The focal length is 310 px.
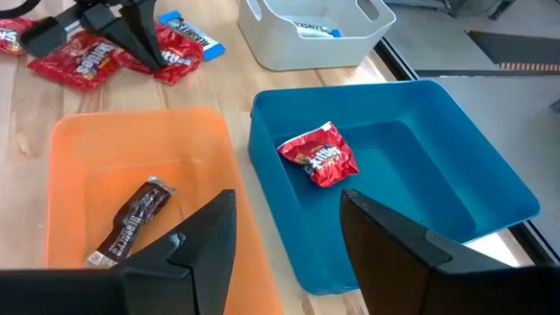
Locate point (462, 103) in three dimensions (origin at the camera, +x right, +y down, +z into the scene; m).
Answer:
(1.183, -0.354, 2.064)

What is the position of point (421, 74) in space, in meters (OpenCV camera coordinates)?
(0.955, -0.562, 2.134)

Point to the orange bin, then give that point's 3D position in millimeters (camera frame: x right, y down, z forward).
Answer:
(77, 136), at (-155, -16, 233)

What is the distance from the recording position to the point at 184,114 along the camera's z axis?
0.260m

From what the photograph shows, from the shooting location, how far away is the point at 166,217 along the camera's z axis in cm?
26.8

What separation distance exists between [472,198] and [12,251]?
17.56 inches

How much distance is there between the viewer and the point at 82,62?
0.323m

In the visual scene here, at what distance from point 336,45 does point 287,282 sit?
303 millimetres

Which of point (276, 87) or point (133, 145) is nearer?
point (133, 145)

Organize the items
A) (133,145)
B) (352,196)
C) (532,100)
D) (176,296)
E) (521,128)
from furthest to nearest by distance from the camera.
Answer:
(532,100)
(521,128)
(133,145)
(352,196)
(176,296)

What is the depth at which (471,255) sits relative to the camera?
0.065 metres

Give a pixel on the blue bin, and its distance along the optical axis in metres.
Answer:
[422, 175], 0.387 metres

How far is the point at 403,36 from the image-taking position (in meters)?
2.379

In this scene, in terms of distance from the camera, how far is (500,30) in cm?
295.0

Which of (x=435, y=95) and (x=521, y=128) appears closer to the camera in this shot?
(x=435, y=95)

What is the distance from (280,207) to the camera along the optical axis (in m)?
0.272

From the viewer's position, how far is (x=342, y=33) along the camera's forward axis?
0.516 m

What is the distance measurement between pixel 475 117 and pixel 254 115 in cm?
214.6

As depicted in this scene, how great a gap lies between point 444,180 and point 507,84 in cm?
255.2
